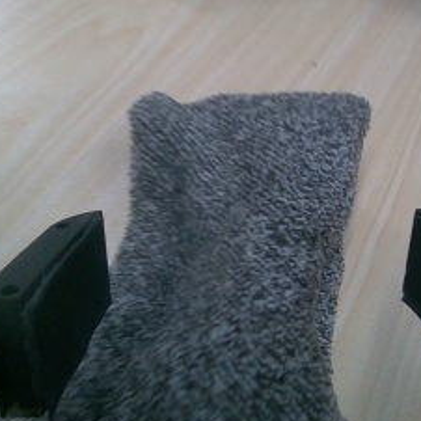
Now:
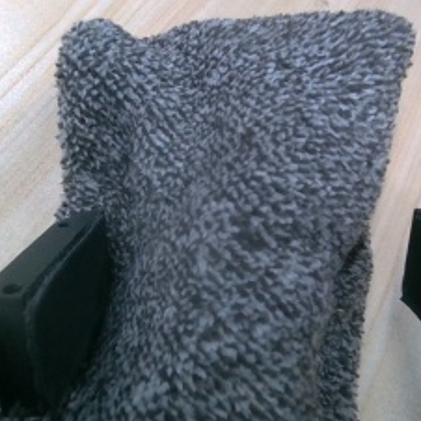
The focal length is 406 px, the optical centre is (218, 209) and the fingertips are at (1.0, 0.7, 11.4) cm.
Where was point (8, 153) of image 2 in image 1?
[78, 169]
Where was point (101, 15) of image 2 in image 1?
[145, 68]
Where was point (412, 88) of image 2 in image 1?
[377, 132]
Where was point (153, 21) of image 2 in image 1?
[184, 74]
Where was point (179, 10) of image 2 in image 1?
[204, 66]
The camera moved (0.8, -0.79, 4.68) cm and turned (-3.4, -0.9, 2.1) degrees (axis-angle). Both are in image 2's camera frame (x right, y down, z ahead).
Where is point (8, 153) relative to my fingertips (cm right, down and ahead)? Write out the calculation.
Same point in image 1: (78, 169)
Lens distortion: small
With the camera's turn undone = (78, 169) rotated by (3.4, 0.9, -2.1) degrees = (82, 150)
Shift in x = 82 - 8 = 74 px
Pixels from centre = 82 - 218 = -136 px
Depth = (focal length · move right - pixels from centre · move ahead) / shift = (406 · 0.8 - (-136) · 4.68) / 74 = (324.8 - (-636.48)) / 74 = 961.28 / 74 = 13.0 cm
Right of the camera = (x - centre x) · depth / focal length = (8 - 218) · 13.0 / 406 = -6.7 cm
Down from the camera = (y - centre y) · depth / focal length = (153 - 209) · 13.0 / 406 = -1.8 cm
From the fingertips = (right, down, depth) - fingertips = (-6.7, -1.8, 13.0) - (1.0, 0.7, 11.4) = (-7.7, -2.5, 1.6) cm
If I closed now, would that point be between the fingertips? no
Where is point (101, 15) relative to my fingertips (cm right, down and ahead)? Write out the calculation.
Same point in image 1: (145, 68)
Lens distortion: small
With the camera's turn undone = (145, 68) rotated by (3.4, 0.9, -2.1) degrees = (144, 44)
Shift in x = 144 - 101 = 43 px
Pixels from centre = 144 - 218 = -74 px
Depth = (focal length · move right - pixels from centre · move ahead) / shift = (406 · 0.8 - (-74) · 4.68) / 43 = (324.8 - (-346.32)) / 43 = 671.12 / 43 = 15.6 cm
Right of the camera = (x - centre x) · depth / focal length = (101 - 218) · 15.6 / 406 = -4.5 cm
Down from the camera = (y - centre y) · depth / focal length = (15 - 209) · 15.6 / 406 = -7.5 cm
From the fingertips = (right, down, depth) - fingertips = (-4.5, -7.5, 15.6) - (1.0, 0.7, 11.4) = (-5.5, -8.2, 4.2) cm
If I closed now, would that point be between the fingertips? no
